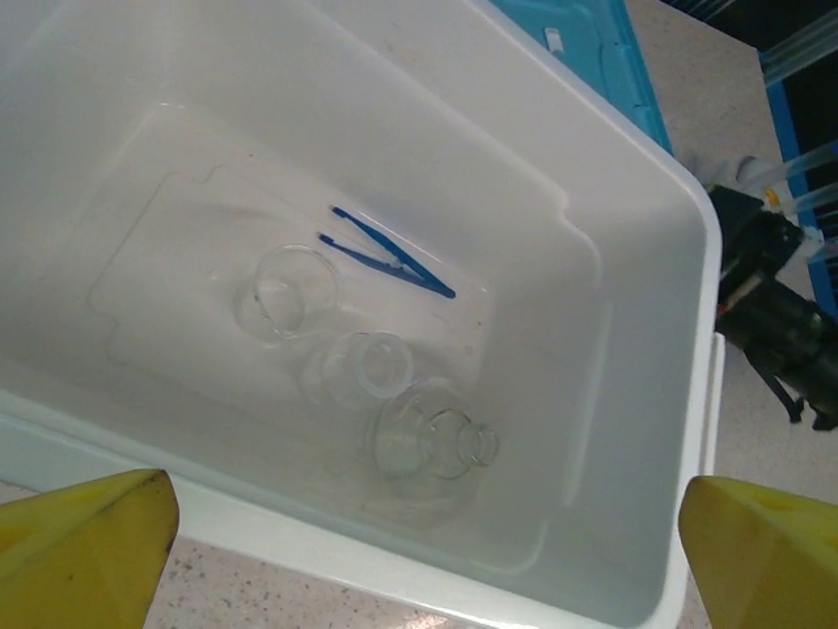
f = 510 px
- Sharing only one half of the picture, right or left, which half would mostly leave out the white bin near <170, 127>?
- right
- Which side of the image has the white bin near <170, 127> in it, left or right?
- left
